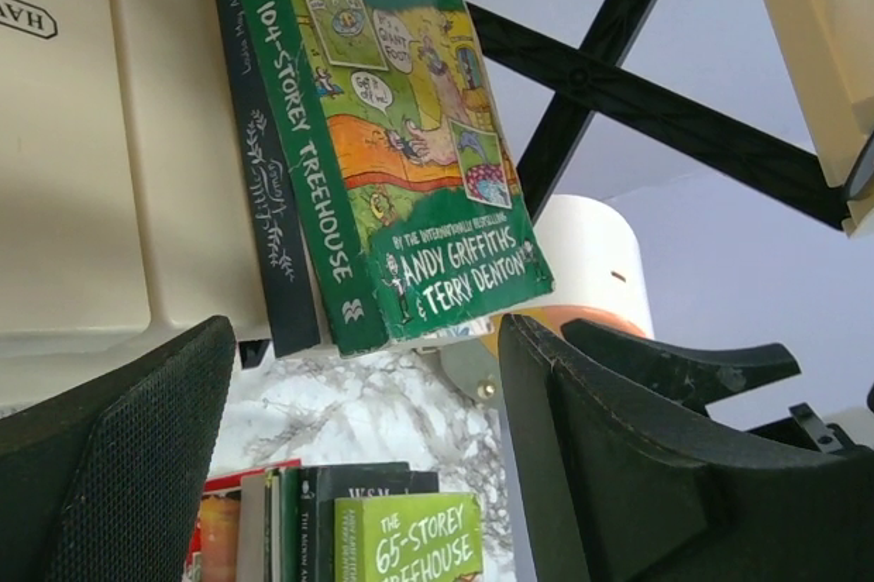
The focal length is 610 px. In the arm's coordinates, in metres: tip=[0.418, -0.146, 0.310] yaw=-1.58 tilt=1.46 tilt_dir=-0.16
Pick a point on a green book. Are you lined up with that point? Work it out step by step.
Green book: at (408, 536)
Going straight down, the gripper lands at: (199, 373)
Error right in the picture ≈ 0.240 m
Error up in the picture ≈ -0.026 m
Picture right, in the arm's axes = (cos(yaw), sin(yaw)) = (cos(-1.58), sin(-1.58)) = (-0.009, -1.000)
Picture up, in the arm's axes = (-sin(yaw), cos(yaw)) = (1.000, -0.009)
Move = error right × picture right + error up × picture up = 0.240 × (-0.009, -1.000) + (-0.026) × (1.000, -0.009) = (-0.028, -0.240) m
Target = tip + move = (0.418, -0.146) + (-0.028, -0.240) = (0.390, -0.386) m
Distance to move = √((-0.028)² + (-0.240)²) = 0.242 m
Lined up (within 0.02 m)? 0.242 ≥ 0.02, so no
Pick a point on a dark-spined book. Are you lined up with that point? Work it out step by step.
Dark-spined book: at (333, 482)
Going straight down, the gripper lands at: (199, 373)
Error right in the picture ≈ 0.191 m
Error up in the picture ≈ 0.002 m
Picture right, in the arm's axes = (cos(yaw), sin(yaw)) = (cos(-1.58), sin(-1.58)) = (-0.009, -1.000)
Picture up, in the arm's axes = (-sin(yaw), cos(yaw)) = (1.000, -0.009)
Move = error right × picture right + error up × picture up = 0.191 × (-0.009, -1.000) + 0.002 × (1.000, -0.009) = (0.000, -0.191) m
Target = tip + move = (0.418, -0.146) + (0.000, -0.191) = (0.418, -0.337) m
Distance to move = √(0.000² + (-0.191)²) = 0.191 m
Lined up (within 0.02 m)? 0.191 ≥ 0.02, so no
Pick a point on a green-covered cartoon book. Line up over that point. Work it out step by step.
Green-covered cartoon book: at (427, 261)
Going straight down, the gripper lands at: (199, 373)
Error right in the picture ≈ 0.055 m
Error up in the picture ≈ 0.047 m
Picture right, in the arm's axes = (cos(yaw), sin(yaw)) = (cos(-1.58), sin(-1.58)) = (-0.009, -1.000)
Picture up, in the arm's axes = (-sin(yaw), cos(yaw)) = (1.000, -0.009)
Move = error right × picture right + error up × picture up = 0.055 × (-0.009, -1.000) + 0.047 × (1.000, -0.009) = (0.047, -0.055) m
Target = tip + move = (0.418, -0.146) + (0.047, -0.055) = (0.465, -0.201) m
Distance to move = √(0.047² + (-0.055)²) = 0.072 m
Lined up to begin with (within 0.02 m)? 0.072 ≥ 0.02, so no
